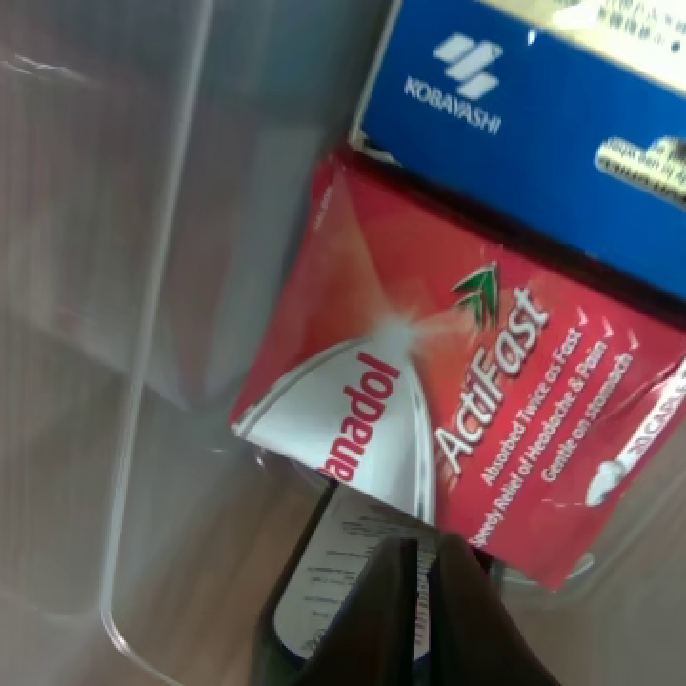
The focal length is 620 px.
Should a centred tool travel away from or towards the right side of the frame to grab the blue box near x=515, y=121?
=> towards
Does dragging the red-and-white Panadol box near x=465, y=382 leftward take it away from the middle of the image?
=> no
